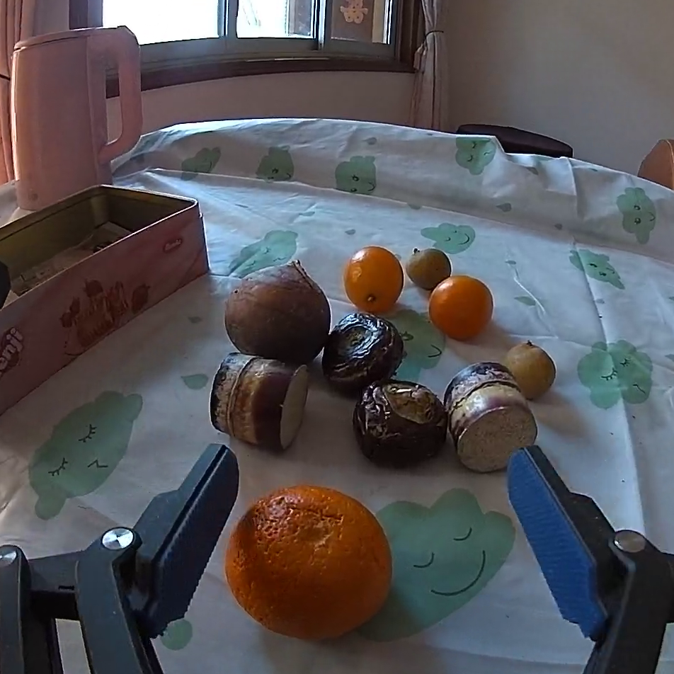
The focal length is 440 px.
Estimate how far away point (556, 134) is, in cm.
209.8
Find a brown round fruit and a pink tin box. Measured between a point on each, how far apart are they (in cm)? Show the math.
Brown round fruit: pixel (277, 315), depth ≈ 17.5 cm
Pink tin box: pixel (91, 260), depth ≈ 19.4 cm
Gap in the image plane ≈ 11.4 cm
Depth gap = 19.4 - 17.5 = 1.9 cm
Straight-line distance = √(gap in the image plane² + depth gap²) = √(11.4² + 1.9²) = 11.6 cm
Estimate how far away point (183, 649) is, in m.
0.095
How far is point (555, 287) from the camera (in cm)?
28.2
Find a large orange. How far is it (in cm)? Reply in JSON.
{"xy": [308, 564], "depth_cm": 9.4}
